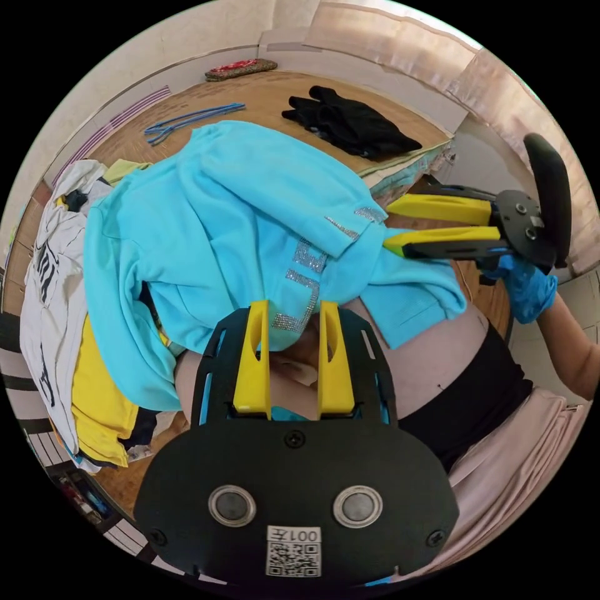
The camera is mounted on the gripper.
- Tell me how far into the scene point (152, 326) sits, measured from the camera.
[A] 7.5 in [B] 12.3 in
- A
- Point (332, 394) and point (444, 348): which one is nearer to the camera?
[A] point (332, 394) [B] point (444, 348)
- A
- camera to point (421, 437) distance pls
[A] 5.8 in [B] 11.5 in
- A
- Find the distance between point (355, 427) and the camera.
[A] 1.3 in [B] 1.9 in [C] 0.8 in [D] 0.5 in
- B
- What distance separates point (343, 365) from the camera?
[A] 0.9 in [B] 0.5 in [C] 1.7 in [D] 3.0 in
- D
